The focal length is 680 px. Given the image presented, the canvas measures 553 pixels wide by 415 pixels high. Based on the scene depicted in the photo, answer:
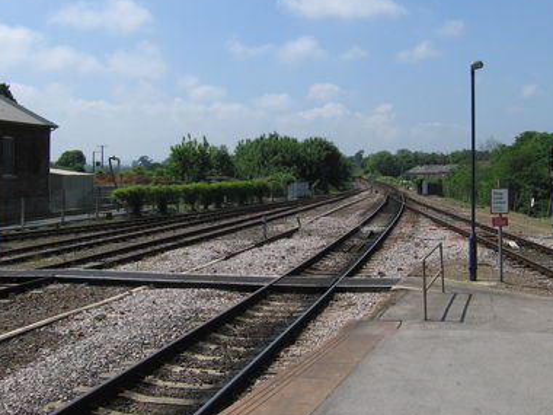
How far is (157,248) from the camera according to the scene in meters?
20.3

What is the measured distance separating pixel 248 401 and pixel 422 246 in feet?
51.3

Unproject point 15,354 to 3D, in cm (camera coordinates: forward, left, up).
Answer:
(865, 320, -180)

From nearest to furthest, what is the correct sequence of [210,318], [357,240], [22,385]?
[22,385]
[210,318]
[357,240]

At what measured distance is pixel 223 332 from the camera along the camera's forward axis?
966 cm

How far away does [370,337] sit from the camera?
883cm

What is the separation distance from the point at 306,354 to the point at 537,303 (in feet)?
15.3

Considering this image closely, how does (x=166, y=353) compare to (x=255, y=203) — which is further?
(x=255, y=203)

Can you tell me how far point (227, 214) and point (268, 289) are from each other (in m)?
25.2

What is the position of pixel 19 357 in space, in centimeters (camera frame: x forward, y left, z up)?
(851, 309, -180)

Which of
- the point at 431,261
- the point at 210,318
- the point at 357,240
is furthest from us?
the point at 357,240

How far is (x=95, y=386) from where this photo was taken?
278 inches

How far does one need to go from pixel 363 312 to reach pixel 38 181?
31.0 metres

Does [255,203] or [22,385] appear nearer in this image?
[22,385]

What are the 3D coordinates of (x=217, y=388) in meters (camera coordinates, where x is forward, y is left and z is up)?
(7.19, 0.60, -1.87)

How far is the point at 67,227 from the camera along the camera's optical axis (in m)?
28.6

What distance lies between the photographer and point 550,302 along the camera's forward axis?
11.1m

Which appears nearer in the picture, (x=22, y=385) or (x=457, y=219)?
(x=22, y=385)

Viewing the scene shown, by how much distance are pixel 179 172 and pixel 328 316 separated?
53670mm

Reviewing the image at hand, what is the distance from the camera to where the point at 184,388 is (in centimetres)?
726

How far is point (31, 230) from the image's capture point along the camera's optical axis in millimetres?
27414

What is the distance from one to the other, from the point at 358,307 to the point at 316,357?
11.9ft

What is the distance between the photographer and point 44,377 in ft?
24.8
